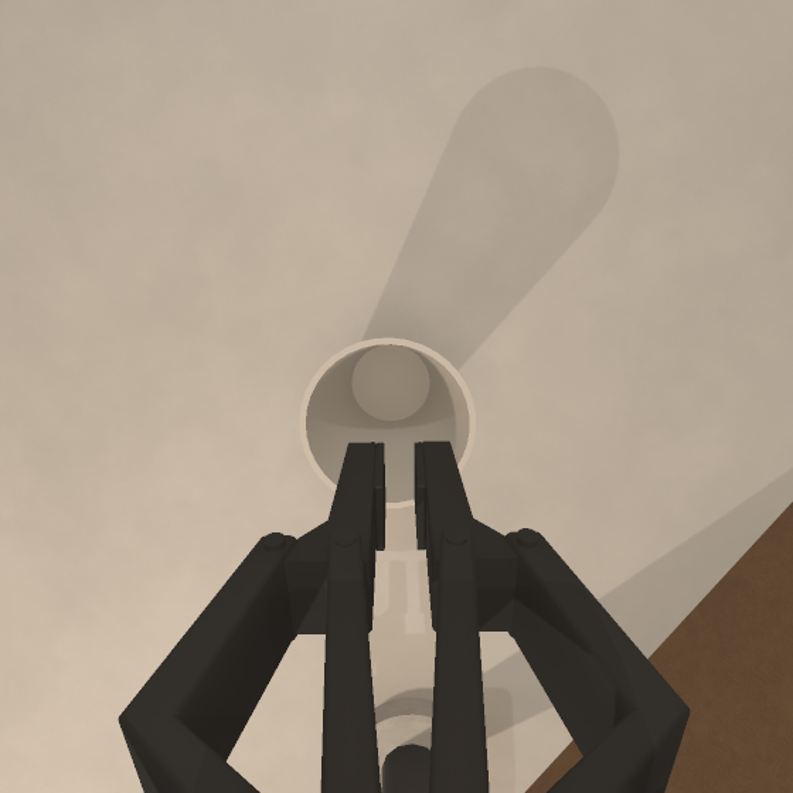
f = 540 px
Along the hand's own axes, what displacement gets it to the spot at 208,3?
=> Left by 111mm / up by 165mm / forward by 248mm
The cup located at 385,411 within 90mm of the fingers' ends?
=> No
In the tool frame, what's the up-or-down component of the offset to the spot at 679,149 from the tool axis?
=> Up by 87mm
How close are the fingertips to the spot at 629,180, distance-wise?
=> 277mm
